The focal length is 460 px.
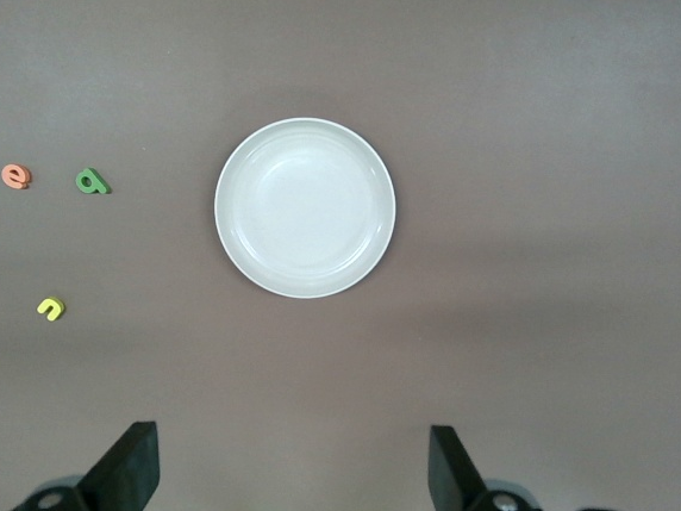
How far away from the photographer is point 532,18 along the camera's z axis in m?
0.50

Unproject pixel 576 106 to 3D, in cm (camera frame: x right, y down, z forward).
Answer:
(26.2, -16.5, 51.8)

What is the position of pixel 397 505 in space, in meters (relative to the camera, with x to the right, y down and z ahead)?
(0.078, 0.346, 0.627)

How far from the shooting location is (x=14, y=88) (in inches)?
19.07

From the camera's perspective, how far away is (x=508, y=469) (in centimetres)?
62.1

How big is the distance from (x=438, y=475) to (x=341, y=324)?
429mm

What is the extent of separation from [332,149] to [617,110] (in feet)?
1.05

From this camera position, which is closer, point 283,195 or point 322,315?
point 283,195

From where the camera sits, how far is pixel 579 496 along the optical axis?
63.6cm

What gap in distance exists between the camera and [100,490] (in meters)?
0.11

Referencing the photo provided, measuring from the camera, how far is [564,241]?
0.55m

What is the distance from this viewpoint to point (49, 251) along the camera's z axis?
525 millimetres

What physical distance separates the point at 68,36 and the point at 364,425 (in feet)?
1.85

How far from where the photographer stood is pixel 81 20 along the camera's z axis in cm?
47.3

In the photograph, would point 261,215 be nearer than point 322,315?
Yes

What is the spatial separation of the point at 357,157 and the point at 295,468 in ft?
1.35

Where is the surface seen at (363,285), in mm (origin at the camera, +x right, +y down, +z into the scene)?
(27, 36, 552)

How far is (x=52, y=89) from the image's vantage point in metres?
0.49

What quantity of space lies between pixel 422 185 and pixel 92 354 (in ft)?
1.47

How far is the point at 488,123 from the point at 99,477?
0.51m

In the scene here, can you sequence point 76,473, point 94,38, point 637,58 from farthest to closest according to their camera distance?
point 76,473, point 637,58, point 94,38

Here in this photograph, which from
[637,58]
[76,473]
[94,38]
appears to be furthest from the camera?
[76,473]

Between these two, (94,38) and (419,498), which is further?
(419,498)
